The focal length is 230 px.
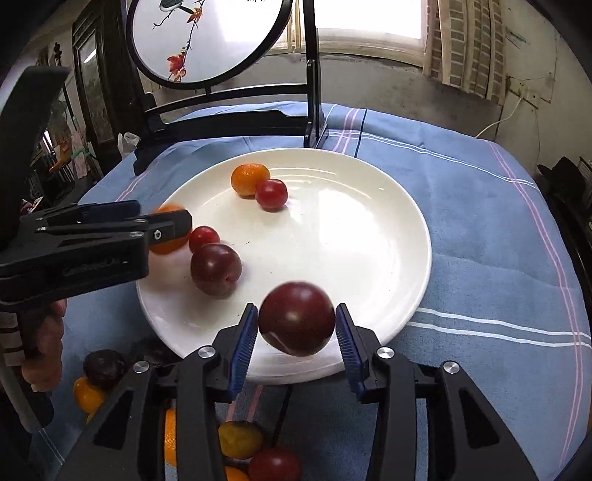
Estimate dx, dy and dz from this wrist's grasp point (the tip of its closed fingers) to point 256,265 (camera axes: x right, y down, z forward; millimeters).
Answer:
(-35, -26, 60)

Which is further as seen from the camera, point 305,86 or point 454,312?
point 305,86

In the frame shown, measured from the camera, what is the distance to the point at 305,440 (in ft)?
0.347

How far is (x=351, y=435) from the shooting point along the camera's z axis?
0.105 metres

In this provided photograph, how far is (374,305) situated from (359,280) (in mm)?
25

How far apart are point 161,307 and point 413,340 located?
0.615 feet

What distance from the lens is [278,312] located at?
9.9 centimetres

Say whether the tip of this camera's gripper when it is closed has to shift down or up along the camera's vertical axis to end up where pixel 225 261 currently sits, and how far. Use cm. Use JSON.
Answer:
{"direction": "up", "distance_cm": 3.0}

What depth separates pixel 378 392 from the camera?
2.43 inches

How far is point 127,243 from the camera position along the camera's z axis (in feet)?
0.241

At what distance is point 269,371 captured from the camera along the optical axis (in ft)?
0.366

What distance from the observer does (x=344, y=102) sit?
2.686ft

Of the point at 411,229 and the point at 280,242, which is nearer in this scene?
the point at 411,229

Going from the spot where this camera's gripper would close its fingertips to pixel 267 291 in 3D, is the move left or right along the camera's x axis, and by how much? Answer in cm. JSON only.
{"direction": "left", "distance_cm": 2.3}

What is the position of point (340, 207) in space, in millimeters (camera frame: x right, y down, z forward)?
(44, -45, 226)

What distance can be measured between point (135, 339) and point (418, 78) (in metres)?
1.086

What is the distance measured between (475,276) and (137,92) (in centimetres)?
58.9

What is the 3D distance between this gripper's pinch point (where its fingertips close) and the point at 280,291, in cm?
3.1

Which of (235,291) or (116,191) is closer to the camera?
(235,291)

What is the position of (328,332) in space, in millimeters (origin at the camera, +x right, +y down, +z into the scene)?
(15, 38, 101)

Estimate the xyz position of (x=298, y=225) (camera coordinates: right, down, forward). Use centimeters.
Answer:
(0.1, -2.5, 21.5)

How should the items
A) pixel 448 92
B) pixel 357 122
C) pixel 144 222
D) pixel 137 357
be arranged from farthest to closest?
pixel 448 92
pixel 357 122
pixel 137 357
pixel 144 222

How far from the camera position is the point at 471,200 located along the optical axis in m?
0.235

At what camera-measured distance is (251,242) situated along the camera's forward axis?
205 mm

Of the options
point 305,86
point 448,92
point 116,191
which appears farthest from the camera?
point 448,92

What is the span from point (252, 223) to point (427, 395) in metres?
0.201
